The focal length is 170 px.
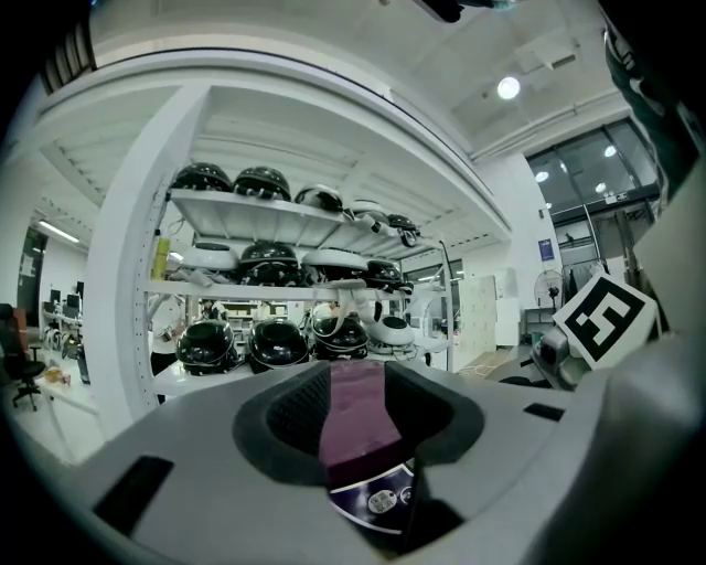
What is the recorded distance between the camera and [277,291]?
679 millimetres

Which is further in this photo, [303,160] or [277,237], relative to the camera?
[303,160]

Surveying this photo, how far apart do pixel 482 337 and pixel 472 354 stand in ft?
1.466

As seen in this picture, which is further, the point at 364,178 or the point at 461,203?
the point at 461,203

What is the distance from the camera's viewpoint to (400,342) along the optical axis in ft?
3.293

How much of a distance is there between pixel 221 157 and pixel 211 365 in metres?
2.014

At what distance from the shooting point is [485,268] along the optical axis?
3.416 metres

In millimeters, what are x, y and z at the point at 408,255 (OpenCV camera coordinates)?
(567, -254, 1703)

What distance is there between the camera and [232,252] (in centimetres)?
70.6

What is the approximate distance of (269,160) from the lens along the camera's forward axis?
1479 mm

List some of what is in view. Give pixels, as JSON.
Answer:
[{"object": "dark control panel", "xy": [382, 499]}, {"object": "purple lid", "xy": [355, 409]}]

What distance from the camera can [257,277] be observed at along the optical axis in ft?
2.111

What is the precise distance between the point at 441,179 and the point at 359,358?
6.206 feet

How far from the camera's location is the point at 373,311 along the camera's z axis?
927 millimetres

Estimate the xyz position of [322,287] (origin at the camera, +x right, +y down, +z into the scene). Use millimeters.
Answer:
(-157, 39, 801)

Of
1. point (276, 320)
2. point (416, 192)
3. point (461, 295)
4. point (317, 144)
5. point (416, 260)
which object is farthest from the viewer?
point (416, 260)

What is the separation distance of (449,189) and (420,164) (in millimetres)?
578

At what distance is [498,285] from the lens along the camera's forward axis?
305.2 centimetres
